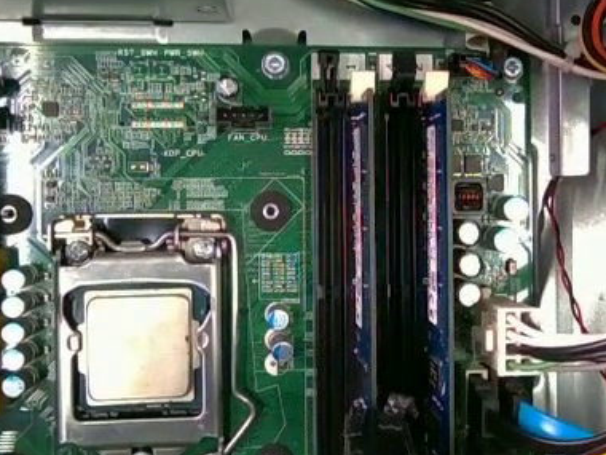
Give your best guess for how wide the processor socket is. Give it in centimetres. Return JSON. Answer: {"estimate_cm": 3.0}
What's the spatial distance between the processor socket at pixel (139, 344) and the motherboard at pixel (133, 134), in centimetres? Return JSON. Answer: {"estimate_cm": 6.0}
